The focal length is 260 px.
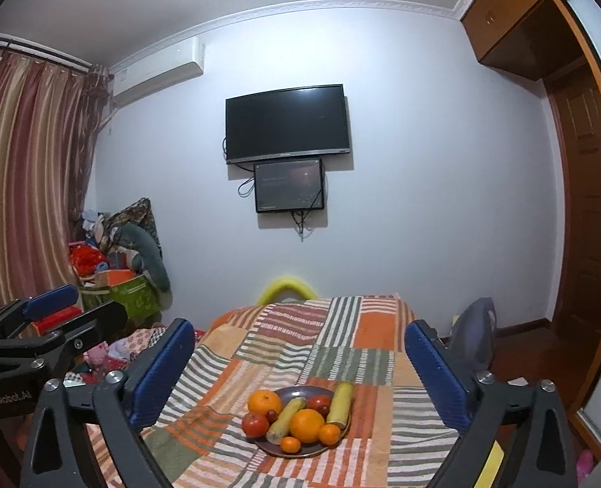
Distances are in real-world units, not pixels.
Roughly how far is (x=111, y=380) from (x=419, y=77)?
72.45 inches

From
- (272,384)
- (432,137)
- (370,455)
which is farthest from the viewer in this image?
(432,137)

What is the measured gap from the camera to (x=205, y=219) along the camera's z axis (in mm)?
1575

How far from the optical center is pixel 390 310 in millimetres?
783

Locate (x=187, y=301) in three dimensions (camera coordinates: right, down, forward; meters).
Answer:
(-0.798, 0.403, 1.674)

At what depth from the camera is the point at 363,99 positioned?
4.430ft

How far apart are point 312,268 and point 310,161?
0.615 m

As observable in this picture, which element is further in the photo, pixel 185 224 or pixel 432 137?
pixel 185 224

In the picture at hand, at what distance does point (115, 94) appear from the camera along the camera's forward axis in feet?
4.620

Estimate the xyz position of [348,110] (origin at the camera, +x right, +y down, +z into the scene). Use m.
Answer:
(0.288, -0.793, 1.373)

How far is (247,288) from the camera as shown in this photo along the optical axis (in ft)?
5.245

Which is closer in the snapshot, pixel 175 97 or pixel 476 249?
pixel 476 249

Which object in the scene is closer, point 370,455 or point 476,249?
point 370,455

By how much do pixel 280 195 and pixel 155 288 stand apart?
1.079m

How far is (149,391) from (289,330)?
0.680 meters

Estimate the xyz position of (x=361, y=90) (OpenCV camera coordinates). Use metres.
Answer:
(0.374, -0.934, 1.343)

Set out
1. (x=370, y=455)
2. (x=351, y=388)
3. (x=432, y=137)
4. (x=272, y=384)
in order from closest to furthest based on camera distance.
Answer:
(x=370, y=455) → (x=351, y=388) → (x=272, y=384) → (x=432, y=137)

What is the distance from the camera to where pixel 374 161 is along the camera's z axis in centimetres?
139.5

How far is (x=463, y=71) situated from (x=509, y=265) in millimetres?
1373

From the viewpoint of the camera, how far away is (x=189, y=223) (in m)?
1.592

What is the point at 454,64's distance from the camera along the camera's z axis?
1207 millimetres

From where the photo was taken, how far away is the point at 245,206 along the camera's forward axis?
5.022 ft

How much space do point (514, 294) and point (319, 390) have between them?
174.6 cm
